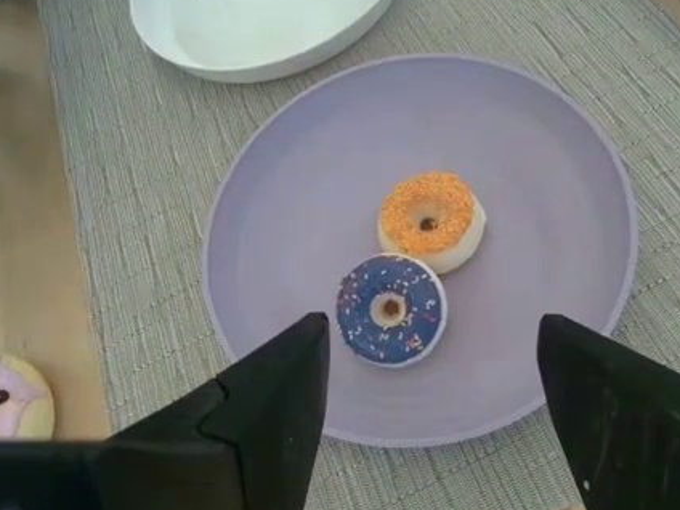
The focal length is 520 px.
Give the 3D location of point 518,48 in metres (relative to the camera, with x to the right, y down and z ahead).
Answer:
(0.105, -0.120, 0.298)

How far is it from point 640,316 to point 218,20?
0.32 m

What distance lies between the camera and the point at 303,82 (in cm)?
32.7

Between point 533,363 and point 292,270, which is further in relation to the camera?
point 292,270

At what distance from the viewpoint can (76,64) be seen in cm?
39.4

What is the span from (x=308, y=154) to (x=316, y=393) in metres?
0.21

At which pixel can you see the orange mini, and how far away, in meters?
(429,222), 0.239 meters

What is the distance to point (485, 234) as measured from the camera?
0.25 metres

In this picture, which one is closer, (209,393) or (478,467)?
(209,393)

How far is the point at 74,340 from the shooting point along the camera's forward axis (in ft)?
0.95

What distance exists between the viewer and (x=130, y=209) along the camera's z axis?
12.63 inches

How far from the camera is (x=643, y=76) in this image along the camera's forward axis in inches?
10.55

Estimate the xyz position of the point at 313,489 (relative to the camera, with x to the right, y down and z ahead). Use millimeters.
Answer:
(-11, 101, 224)

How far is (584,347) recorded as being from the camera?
85mm

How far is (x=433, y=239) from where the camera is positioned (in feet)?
0.76

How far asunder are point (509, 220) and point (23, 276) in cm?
27.9

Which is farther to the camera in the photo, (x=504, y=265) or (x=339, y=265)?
(x=339, y=265)

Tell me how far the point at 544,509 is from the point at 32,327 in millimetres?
278
